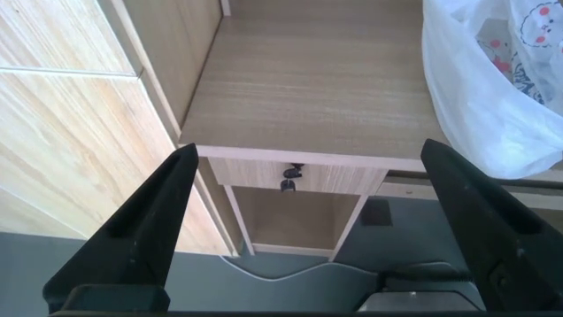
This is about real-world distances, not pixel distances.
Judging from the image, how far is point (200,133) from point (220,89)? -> 8.9 cm
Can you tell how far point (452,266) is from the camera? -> 96.8 cm
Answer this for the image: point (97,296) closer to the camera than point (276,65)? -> yep
